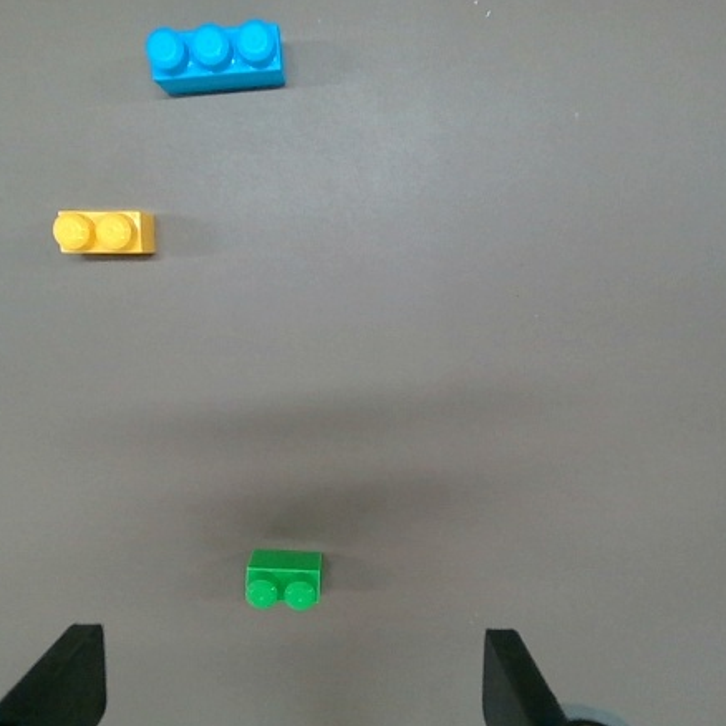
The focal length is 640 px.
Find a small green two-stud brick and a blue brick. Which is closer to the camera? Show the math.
Small green two-stud brick: pixel (287, 577), depth ≈ 53.8 cm
Blue brick: pixel (212, 58), depth ≈ 44.4 cm
Compare the depths: 44.4 < 53.8
Closer to the camera: blue brick
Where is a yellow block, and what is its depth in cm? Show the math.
Pixel: (80, 232)
Endpoints: (53, 232), (154, 232)
Apparent size = 154 - 53 = 101 px
True size ≈ 7.4 cm
Distance = focal length · true size / apparent size = 640 · 7.4 / 101 = 46.9 cm
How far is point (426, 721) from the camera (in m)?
0.615
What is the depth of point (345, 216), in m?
0.517
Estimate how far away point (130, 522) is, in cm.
57.2
